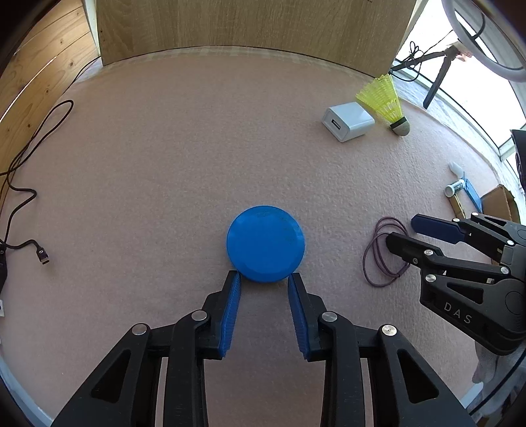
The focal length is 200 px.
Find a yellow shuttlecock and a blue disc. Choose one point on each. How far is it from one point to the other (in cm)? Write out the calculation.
Yellow shuttlecock: pixel (378, 95), depth ~ 17.9 cm
Blue disc: pixel (265, 240), depth ~ 11.9 cm
Difference across the image ~ 21.4 cm
Depth difference = 17.9 - 11.9 = 6.0 cm
Distance = sqrt(difference across the image**2 + depth difference**2) = sqrt(21.4**2 + 6.0**2) = 22.2 cm
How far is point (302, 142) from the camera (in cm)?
17.3
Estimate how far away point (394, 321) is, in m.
0.13
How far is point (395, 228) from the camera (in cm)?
15.7
